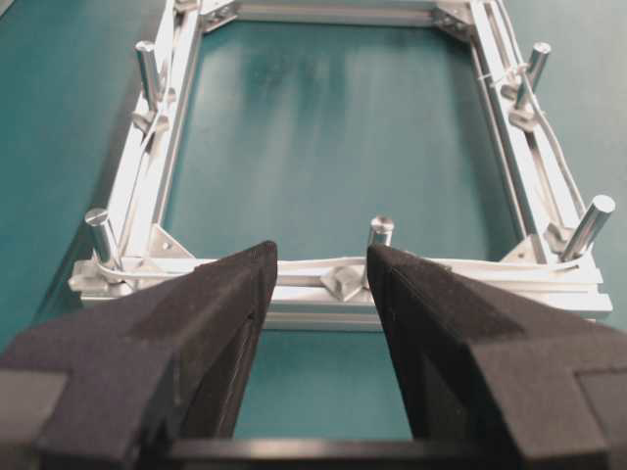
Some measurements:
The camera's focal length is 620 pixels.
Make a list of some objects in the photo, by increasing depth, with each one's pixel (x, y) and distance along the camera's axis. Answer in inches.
1. metal cylindrical peg: [381, 229], 12.7 in
2. metal cylindrical peg: [106, 248], 13.3 in
3. metal cylindrical peg: [602, 207], 13.3 in
4. silver aluminum frame: [553, 263], 14.9 in
5. metal cylindrical peg: [145, 50], 16.2 in
6. metal cylindrical peg: [541, 51], 17.0 in
7. white cable: [554, 142], 17.8 in
8. white cable: [163, 104], 17.9 in

